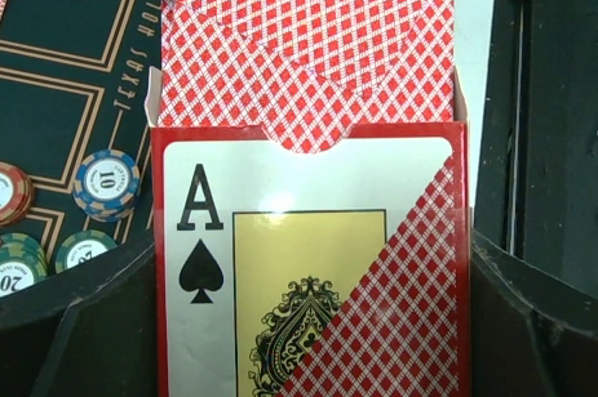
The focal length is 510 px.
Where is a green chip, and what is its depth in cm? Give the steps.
Location: (80, 246)
Edges: (54, 260), (106, 234)
Span in the image = √((106 − 54)² + (260 − 234)²) = 58 px
True span ≈ 3.5 cm
Distance = focal length × true span ÷ span in the image = 510 × 3.5 ÷ 58 = 30.8 cm
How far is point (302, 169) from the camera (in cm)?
10.2
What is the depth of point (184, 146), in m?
0.101
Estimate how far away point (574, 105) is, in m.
0.412
